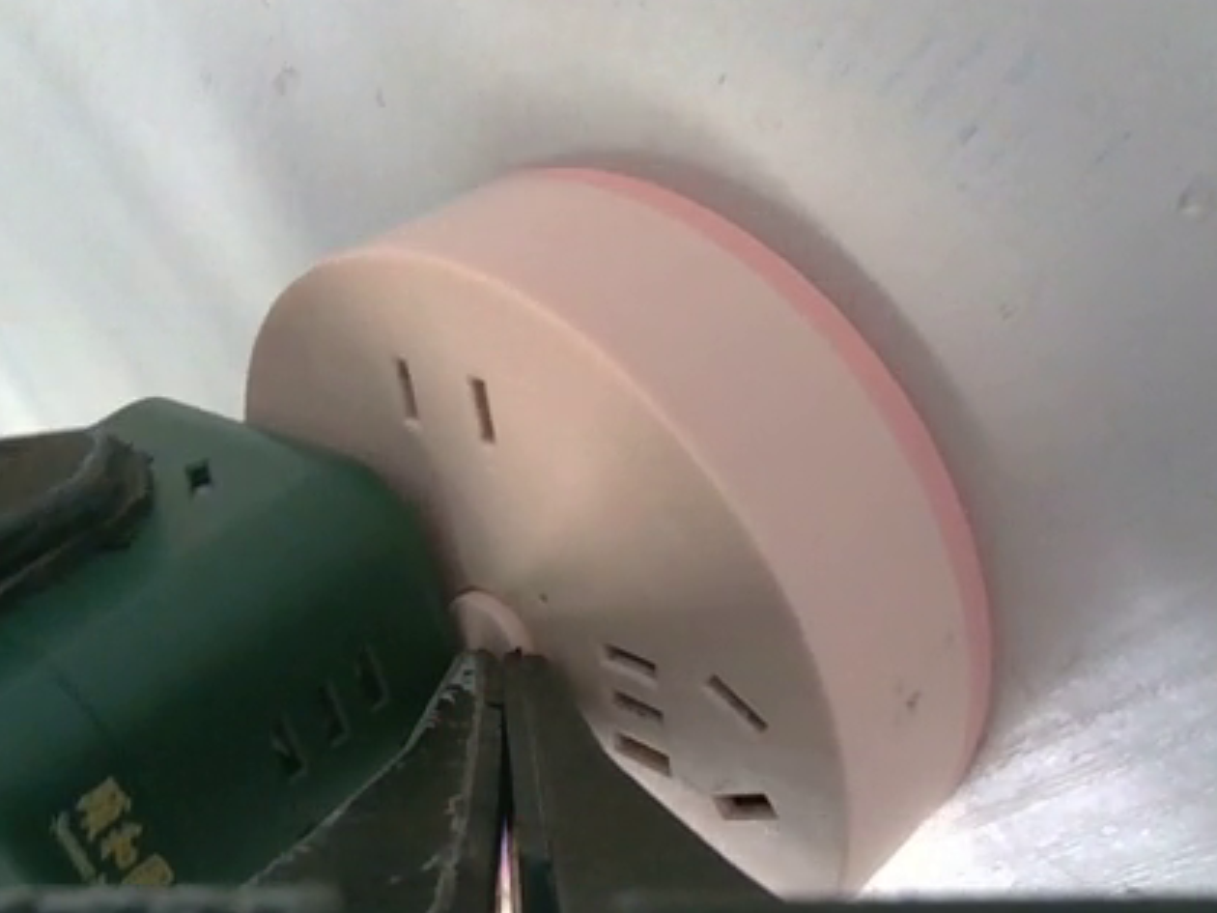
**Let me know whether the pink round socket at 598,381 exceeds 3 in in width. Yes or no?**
No.

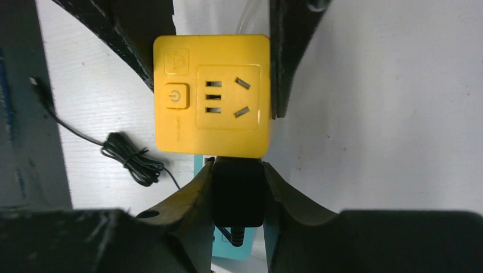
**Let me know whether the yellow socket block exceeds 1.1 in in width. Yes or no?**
Yes.

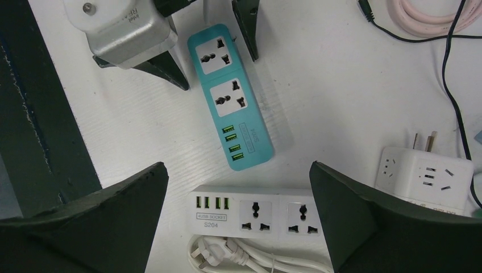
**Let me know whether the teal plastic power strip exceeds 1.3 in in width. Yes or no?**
Yes.

